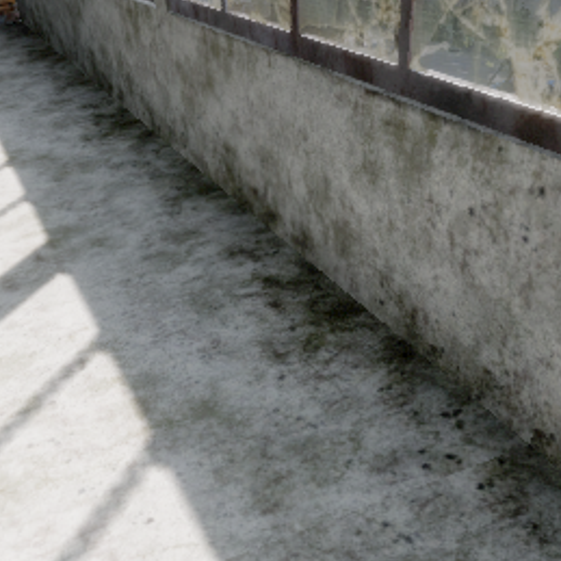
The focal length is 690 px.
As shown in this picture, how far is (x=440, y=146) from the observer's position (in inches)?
84.8

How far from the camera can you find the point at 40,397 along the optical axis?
2355mm

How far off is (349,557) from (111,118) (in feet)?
14.3

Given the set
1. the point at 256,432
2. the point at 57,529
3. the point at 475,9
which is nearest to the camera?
the point at 57,529

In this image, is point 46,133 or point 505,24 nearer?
point 46,133

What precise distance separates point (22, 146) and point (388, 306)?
3.37 m

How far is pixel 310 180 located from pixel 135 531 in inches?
65.3

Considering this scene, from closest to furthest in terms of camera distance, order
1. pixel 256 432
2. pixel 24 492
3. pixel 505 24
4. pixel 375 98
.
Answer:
pixel 24 492, pixel 256 432, pixel 375 98, pixel 505 24

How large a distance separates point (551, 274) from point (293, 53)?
4.87 ft

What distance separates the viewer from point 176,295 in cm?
295

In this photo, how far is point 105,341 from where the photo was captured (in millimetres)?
2660

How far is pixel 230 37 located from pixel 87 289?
1303 millimetres

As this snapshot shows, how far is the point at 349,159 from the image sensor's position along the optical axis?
2.63m

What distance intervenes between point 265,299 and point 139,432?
0.90 meters

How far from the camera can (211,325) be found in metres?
2.72

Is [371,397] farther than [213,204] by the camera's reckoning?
No

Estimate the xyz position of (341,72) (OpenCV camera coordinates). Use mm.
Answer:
(190, -692, 2609)

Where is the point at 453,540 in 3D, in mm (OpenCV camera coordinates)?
(441, 672, 1752)

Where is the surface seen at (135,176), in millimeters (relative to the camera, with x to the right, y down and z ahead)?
(-885, -594, 4236)

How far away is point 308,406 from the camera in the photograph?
7.40 feet

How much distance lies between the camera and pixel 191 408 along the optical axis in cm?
227

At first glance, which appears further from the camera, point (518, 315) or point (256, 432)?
point (256, 432)

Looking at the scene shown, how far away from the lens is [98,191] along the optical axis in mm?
4063
